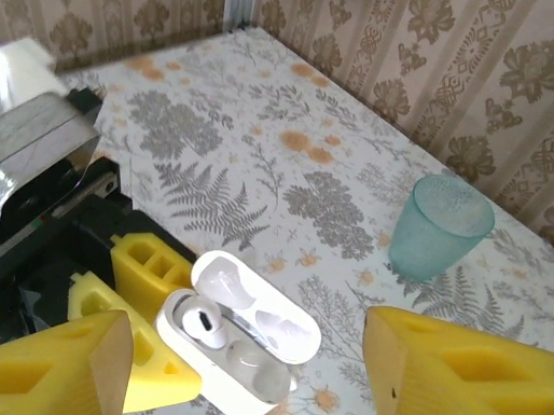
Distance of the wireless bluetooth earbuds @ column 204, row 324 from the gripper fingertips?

7.3 centimetres

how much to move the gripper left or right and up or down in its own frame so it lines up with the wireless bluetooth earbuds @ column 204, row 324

left: 1.6 centimetres; down: 5.0 centimetres

